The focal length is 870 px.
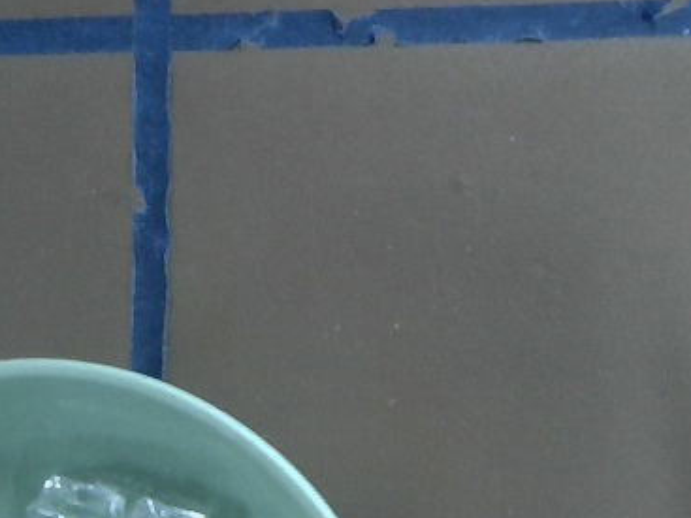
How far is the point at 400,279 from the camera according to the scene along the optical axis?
8.76 inches

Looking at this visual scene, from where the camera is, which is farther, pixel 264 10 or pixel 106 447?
pixel 264 10

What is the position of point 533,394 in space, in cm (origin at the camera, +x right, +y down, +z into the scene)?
(4.7, 3.4, 21.8)

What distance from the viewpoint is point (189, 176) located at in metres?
0.23

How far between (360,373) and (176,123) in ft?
0.27

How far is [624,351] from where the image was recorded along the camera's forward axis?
21.8cm

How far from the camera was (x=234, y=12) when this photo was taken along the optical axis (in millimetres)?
231

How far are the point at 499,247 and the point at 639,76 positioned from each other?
0.186 ft

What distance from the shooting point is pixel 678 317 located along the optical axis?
0.22 meters

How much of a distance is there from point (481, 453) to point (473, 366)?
22 millimetres

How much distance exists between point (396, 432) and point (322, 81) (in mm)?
92

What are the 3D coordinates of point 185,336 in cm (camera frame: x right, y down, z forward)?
(-4.1, 2.0, 22.3)

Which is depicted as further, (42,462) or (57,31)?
(57,31)

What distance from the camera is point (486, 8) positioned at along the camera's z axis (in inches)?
8.99

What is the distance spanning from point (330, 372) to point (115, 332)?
57mm

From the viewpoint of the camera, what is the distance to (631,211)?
0.22 metres

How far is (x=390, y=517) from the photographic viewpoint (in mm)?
216

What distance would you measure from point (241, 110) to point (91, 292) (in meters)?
0.06

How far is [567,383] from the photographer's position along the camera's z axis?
0.22m

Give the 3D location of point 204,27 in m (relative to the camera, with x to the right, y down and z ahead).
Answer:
(-0.037, -0.061, 0.231)

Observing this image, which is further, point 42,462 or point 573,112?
point 573,112
